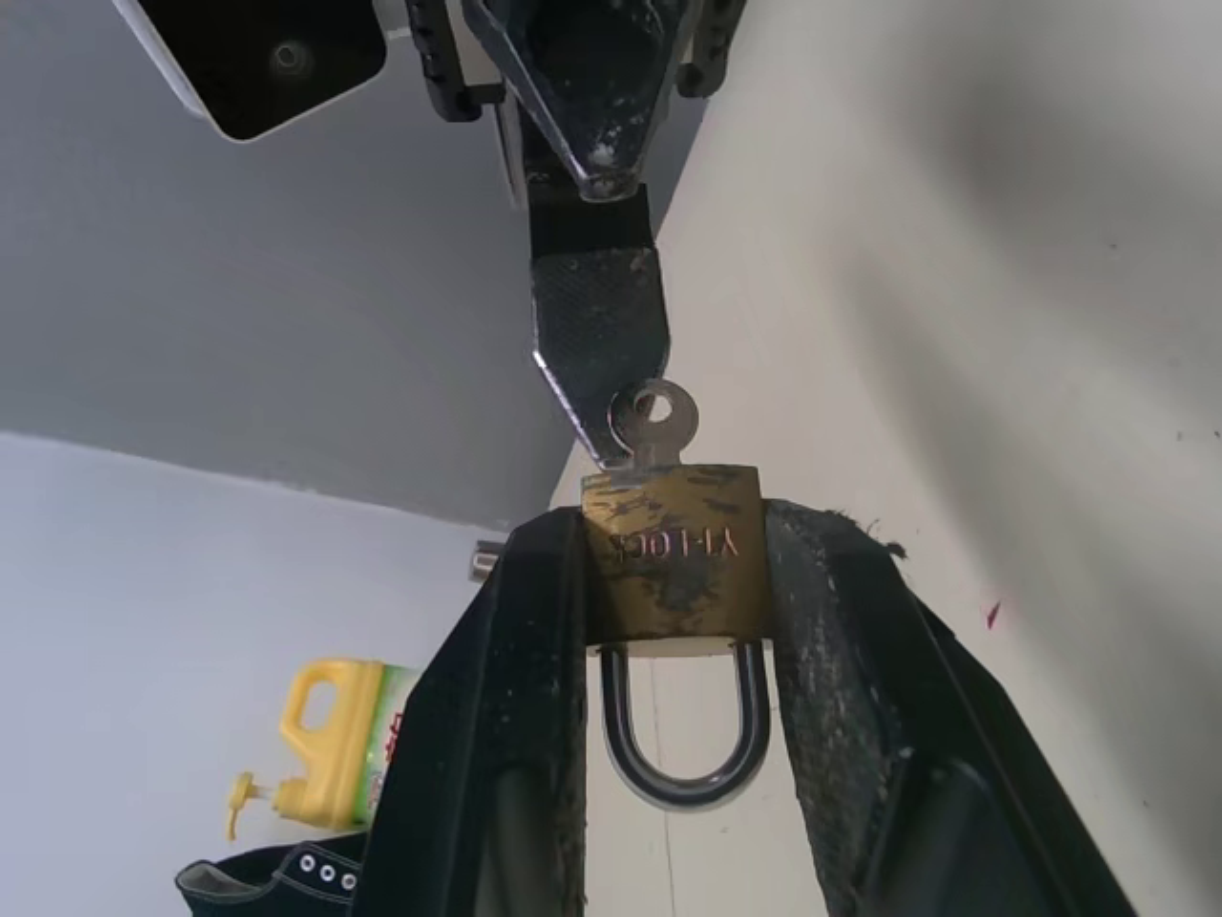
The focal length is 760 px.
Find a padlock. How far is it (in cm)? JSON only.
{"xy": [673, 526], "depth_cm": 9.5}
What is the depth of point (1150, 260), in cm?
16.7
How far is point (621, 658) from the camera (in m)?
0.10
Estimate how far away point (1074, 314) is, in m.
0.19
